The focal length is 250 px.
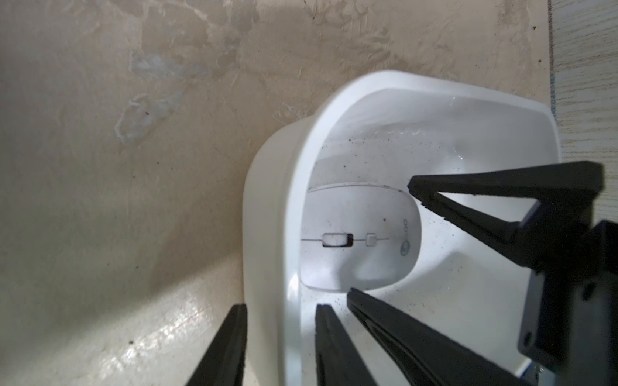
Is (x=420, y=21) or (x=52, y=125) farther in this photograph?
(x=420, y=21)

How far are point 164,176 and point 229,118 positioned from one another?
3.9 cm

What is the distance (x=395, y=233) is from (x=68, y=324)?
184mm

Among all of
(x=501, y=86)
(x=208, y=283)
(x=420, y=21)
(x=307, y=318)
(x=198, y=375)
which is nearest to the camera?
(x=198, y=375)

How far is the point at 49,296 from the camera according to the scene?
8.3 centimetres

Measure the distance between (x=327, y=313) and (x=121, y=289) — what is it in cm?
8.3

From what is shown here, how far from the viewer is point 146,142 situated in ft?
0.315

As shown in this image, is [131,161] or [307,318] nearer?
[131,161]

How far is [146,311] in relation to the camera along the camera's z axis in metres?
0.102

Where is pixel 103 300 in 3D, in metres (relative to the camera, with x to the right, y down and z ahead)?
(-0.082, 0.040, 0.093)

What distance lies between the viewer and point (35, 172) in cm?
7.7

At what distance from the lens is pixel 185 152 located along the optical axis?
0.105 metres

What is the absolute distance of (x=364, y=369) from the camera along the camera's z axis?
0.069 m

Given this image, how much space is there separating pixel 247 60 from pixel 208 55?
0.064 ft

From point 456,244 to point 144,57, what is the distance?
27.1 cm

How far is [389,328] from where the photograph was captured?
0.394ft

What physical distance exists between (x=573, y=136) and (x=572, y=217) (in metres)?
0.425

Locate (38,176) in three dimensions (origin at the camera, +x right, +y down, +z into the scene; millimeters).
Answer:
(-96, -5, 78)

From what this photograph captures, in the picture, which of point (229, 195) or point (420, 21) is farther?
point (420, 21)

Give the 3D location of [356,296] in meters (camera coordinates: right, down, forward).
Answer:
(0.025, 0.051, 0.139)

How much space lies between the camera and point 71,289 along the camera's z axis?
0.087m

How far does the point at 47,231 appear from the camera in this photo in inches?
3.19

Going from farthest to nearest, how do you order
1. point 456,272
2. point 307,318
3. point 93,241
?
point 456,272
point 307,318
point 93,241
